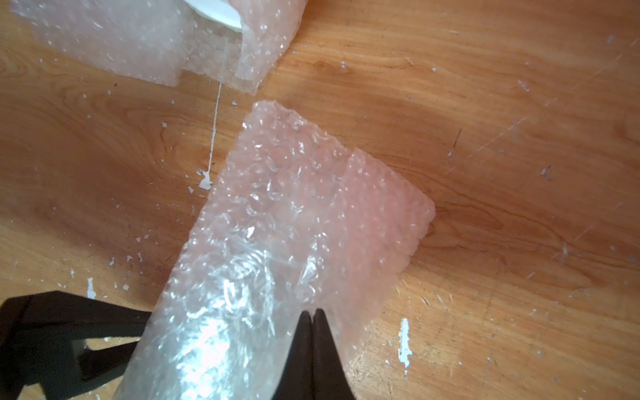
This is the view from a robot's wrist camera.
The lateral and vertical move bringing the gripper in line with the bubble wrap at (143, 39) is 4 in to the left and 4 in up.
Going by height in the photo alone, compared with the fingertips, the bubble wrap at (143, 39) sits higher.
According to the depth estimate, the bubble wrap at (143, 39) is 6 in from the camera.
